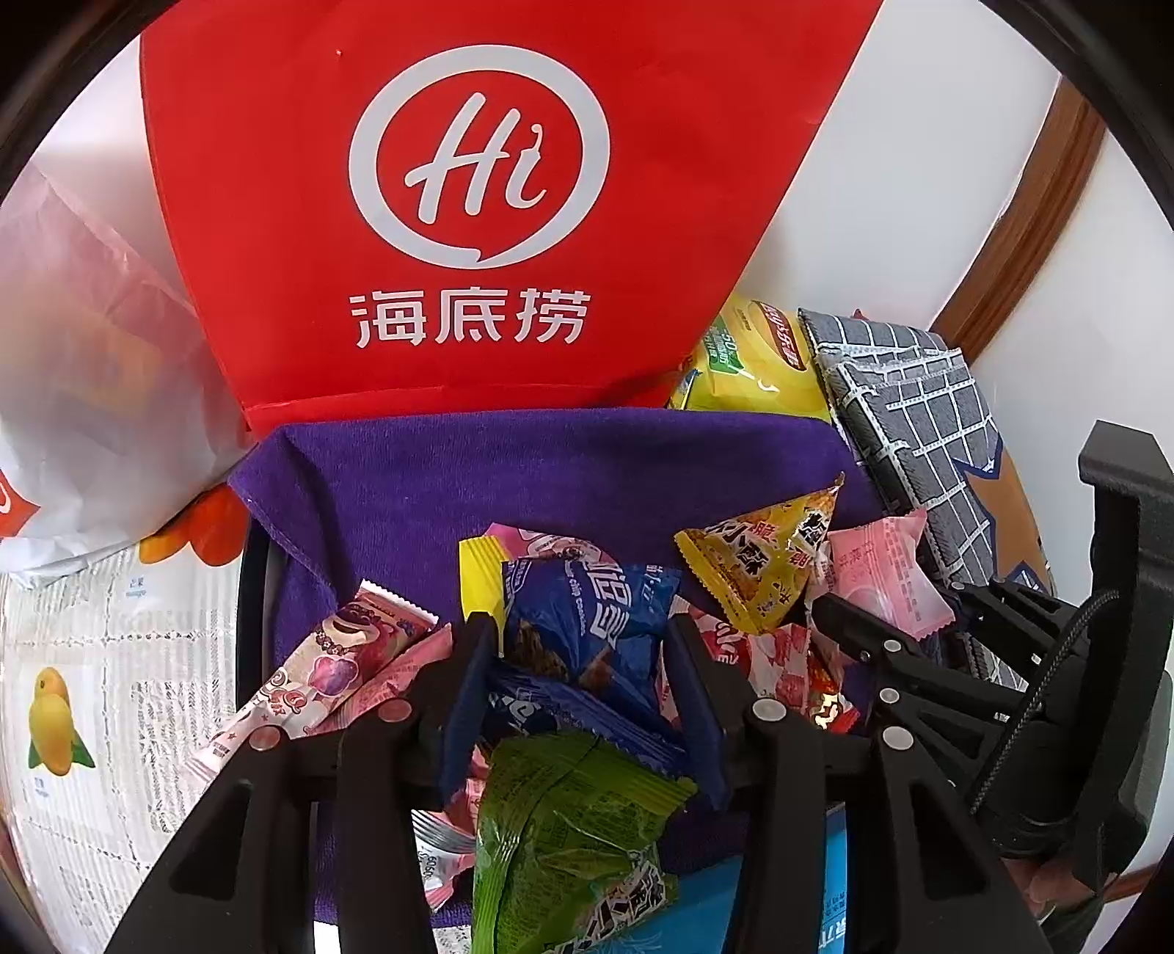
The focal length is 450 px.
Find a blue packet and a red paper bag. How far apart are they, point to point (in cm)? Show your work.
Blue packet: at (585, 624), depth ≈ 10.9 cm
Red paper bag: at (446, 203), depth ≈ 11.8 cm
Gap across the image ≈ 13.5 cm
Depth gap = 11.8 - 10.9 = 0.9 cm
Total distance = sqrt(gap across the image^2 + depth gap^2) = sqrt(13.5^2 + 0.9^2) = 13.5 cm
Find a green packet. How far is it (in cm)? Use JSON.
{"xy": [572, 820], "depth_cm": 8.7}
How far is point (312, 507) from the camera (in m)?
0.182
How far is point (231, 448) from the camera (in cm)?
19.0
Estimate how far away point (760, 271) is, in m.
0.306
